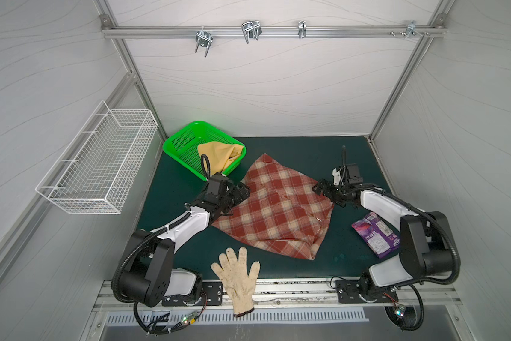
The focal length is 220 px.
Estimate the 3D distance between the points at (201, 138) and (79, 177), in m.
0.633
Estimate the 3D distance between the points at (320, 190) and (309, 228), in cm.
16.1
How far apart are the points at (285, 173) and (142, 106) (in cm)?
76.5
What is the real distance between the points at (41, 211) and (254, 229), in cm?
64.5
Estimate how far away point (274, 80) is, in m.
0.999
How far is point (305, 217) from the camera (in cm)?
91.1
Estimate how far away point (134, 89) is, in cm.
98.9
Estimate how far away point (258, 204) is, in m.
0.973
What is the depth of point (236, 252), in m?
0.839
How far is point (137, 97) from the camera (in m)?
1.019
